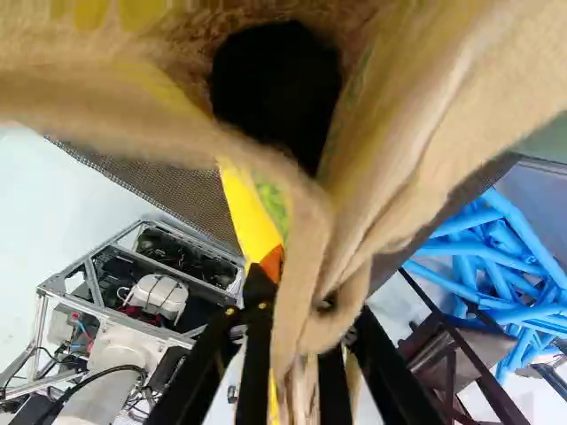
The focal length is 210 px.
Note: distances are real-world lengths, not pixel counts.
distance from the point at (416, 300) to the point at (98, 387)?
1.587 m
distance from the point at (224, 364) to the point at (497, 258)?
1.396 m
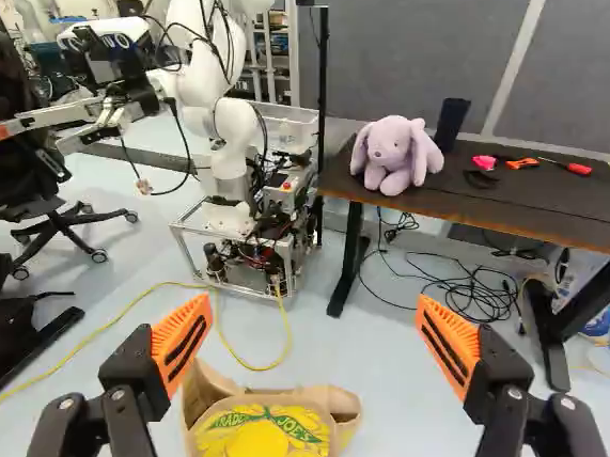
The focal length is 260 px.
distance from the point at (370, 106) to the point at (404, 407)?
1.241 m
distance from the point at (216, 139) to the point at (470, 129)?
1.001 m
